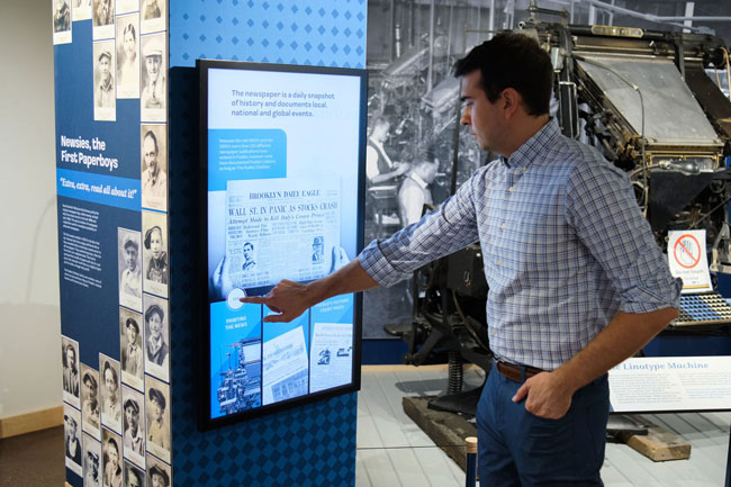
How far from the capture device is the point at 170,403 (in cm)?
289

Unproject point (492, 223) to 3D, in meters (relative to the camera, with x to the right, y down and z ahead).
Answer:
(0.36, -0.06, 2.31)

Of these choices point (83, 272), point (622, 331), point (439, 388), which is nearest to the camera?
point (622, 331)

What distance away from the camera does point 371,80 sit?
583 cm

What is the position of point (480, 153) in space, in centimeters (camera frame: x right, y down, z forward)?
(88, -69, 617)

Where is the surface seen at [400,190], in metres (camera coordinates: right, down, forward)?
(0.26, -0.39, 6.00)

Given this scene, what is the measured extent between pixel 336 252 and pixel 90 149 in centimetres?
107

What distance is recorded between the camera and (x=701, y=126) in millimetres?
4711

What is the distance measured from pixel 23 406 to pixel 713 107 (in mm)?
4523

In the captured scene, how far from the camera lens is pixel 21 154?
4520 millimetres

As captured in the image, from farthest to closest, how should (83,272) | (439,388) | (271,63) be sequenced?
(439,388) → (83,272) → (271,63)

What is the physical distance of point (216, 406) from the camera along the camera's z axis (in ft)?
9.65

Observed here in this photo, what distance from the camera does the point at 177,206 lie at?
2789 mm

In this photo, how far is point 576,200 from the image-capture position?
204cm

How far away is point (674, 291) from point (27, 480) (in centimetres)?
347

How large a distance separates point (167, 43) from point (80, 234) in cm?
112

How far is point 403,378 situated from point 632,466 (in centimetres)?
205

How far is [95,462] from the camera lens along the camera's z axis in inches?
138

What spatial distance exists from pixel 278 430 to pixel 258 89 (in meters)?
1.33

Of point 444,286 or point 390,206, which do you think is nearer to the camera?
point 444,286

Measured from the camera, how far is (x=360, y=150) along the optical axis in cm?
318

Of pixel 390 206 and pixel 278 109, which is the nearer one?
pixel 278 109
